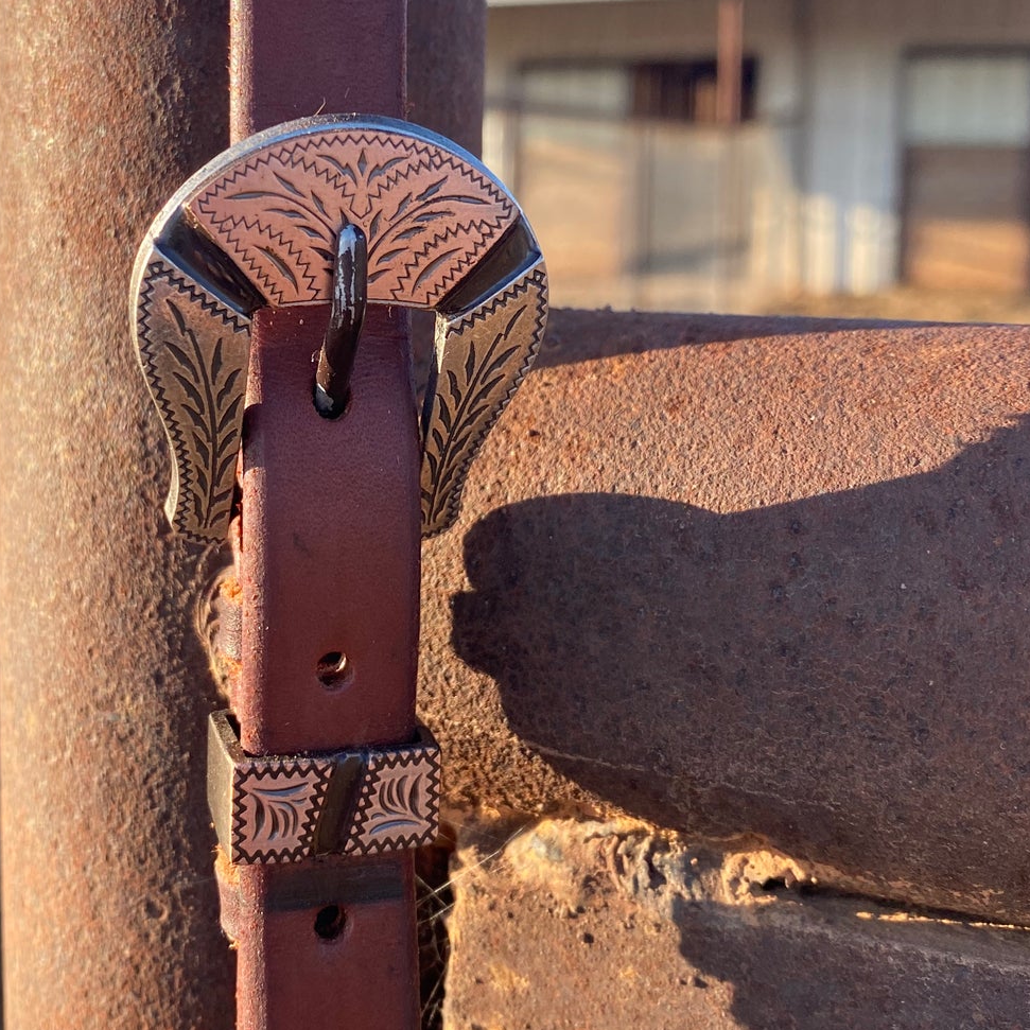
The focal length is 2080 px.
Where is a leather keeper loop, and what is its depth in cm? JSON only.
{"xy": [320, 800], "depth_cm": 22.6}
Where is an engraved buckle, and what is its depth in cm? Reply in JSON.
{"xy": [292, 266], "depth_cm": 21.5}
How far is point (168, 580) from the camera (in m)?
0.26
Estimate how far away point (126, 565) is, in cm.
26.0
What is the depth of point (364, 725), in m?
0.23
